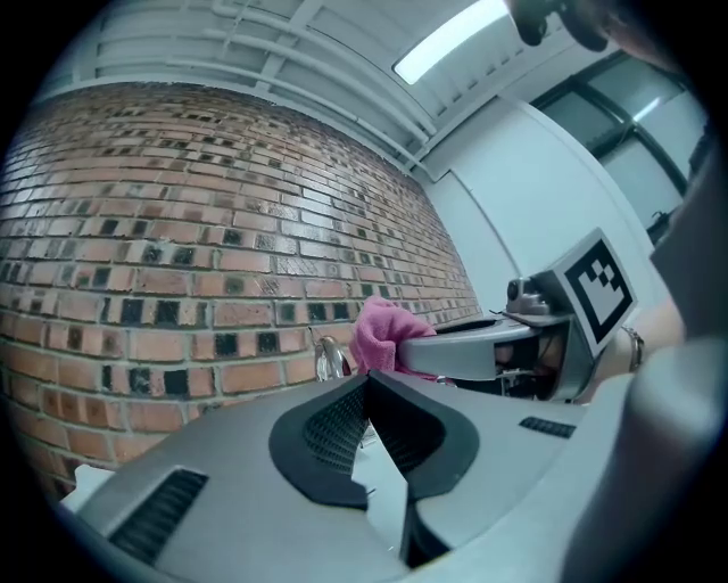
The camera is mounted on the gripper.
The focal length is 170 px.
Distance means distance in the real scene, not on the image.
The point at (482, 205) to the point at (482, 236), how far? Best guess: 28.1 centimeters.
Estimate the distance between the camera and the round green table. The camera can't see the round green table from here.
